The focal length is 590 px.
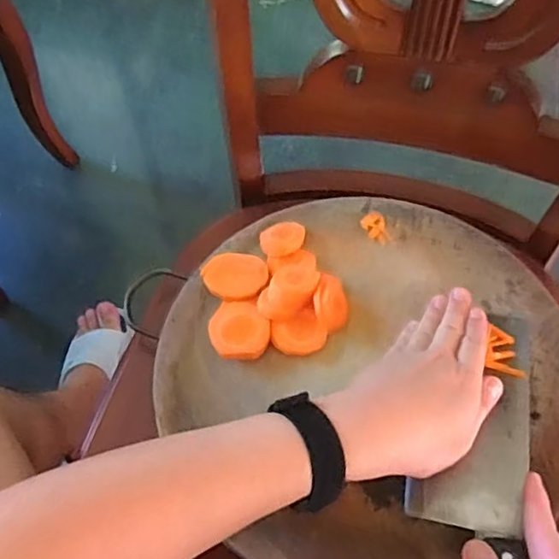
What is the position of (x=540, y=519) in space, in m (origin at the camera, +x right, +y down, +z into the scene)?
(0.166, 0.153, 0.374)

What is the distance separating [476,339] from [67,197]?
3.233 feet

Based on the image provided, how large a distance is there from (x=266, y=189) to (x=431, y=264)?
20.2 cm

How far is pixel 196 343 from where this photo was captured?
0.501 m

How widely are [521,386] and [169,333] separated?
289 mm

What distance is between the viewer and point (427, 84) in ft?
1.729

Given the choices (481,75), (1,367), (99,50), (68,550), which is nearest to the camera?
(68,550)

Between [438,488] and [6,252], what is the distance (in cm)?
101.5

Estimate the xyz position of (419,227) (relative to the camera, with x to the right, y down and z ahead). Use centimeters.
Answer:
(13.3, -4.9, 55.8)

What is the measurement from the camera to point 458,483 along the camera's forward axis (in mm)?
410

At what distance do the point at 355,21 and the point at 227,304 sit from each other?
0.854 ft

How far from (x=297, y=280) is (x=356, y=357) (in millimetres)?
82

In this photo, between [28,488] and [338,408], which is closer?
[28,488]

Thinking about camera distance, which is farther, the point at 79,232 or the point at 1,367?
the point at 79,232

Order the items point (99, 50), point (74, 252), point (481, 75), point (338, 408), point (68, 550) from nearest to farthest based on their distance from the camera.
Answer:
point (68, 550) < point (338, 408) < point (481, 75) < point (74, 252) < point (99, 50)

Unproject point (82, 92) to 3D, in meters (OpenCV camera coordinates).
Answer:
(-0.555, -0.526, 1.653)

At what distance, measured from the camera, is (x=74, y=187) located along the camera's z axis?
1.227 meters

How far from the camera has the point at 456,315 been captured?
0.476 meters

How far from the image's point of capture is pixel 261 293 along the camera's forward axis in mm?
504

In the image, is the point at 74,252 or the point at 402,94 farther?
the point at 74,252

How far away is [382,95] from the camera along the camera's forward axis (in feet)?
1.808

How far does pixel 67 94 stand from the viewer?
1.648m

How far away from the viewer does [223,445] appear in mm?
328
